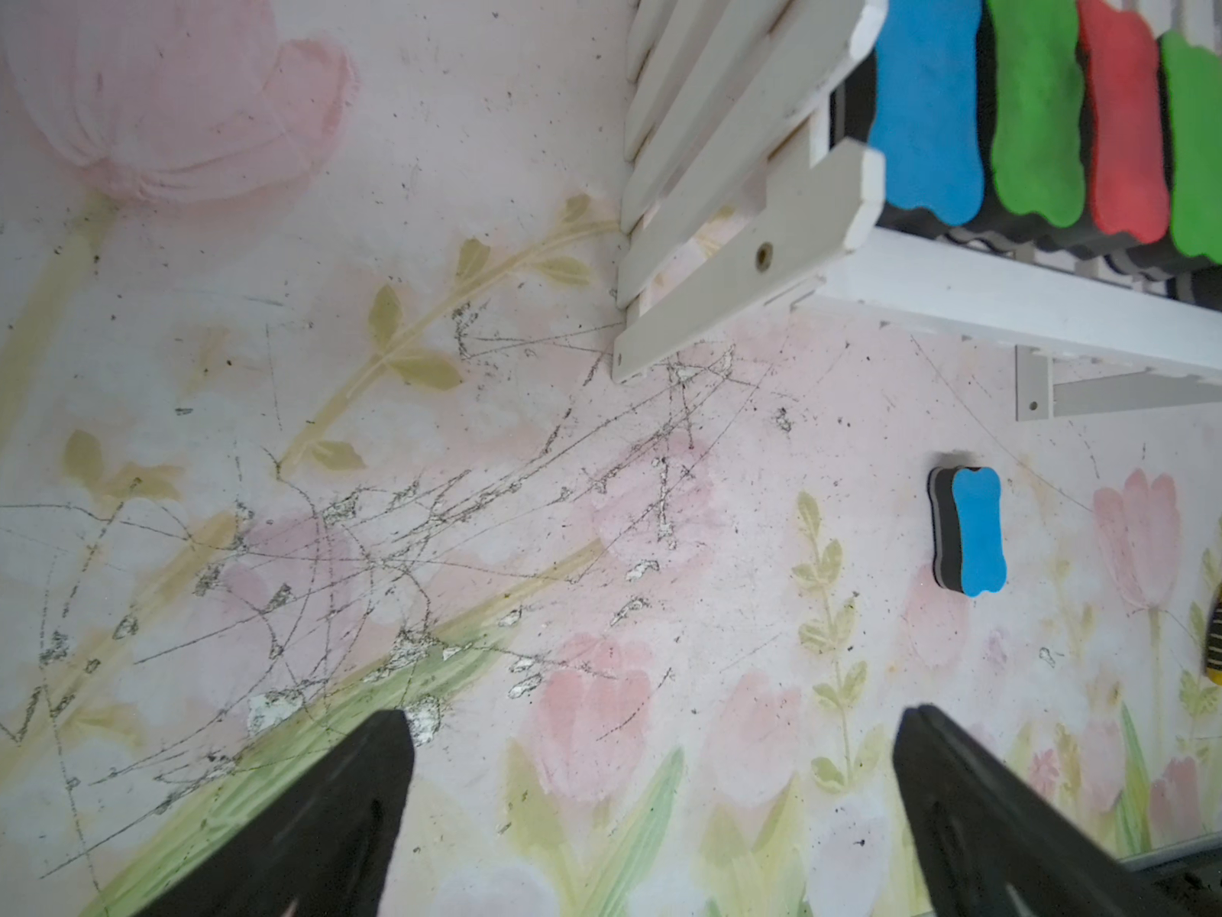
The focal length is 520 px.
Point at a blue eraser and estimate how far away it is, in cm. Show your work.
Pixel: (961, 488)
Opposite edges: (934, 533), (1000, 529)
Span in pixels = sqrt((1000 - 934)**2 + (533 - 529)**2) = 66 px
Actual span ~ 4.0 cm
Depth = focal length * actual span / span in pixels = 520 * 4.0 / 66 = 31.5 cm
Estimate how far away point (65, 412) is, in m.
0.188
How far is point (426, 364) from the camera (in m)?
0.230
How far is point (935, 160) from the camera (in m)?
0.132
